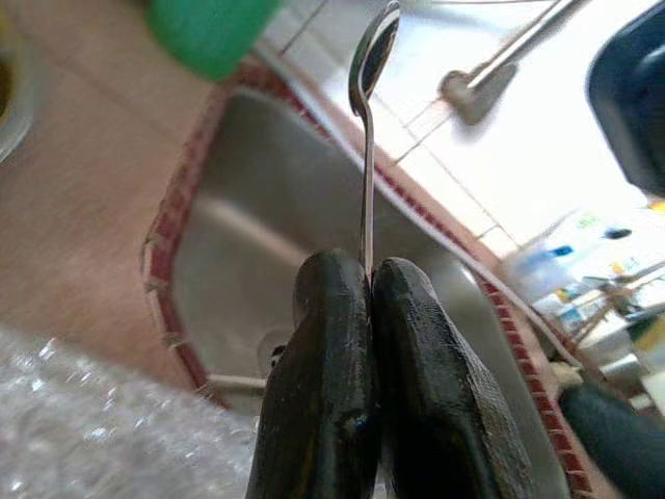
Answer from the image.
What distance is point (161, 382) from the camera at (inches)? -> Looks like 4.7 in.
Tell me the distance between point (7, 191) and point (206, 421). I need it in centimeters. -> It comes to 9.4 cm.
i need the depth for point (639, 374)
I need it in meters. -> About 0.780 m from the camera.
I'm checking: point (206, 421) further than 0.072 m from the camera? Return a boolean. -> True
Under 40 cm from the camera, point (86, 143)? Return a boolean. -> True
